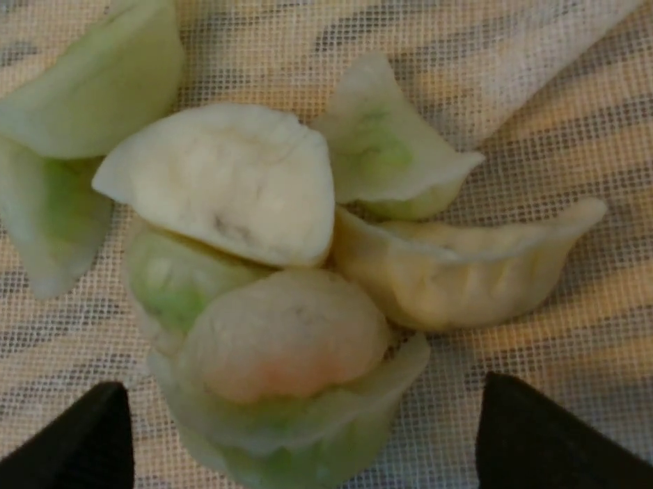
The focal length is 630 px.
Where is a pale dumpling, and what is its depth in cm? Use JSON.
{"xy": [450, 277], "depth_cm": 11.7}
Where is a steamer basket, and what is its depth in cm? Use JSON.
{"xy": [564, 84], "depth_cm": 13.5}
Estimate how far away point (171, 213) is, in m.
0.129
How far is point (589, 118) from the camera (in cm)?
13.5
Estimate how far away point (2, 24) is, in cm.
15.9
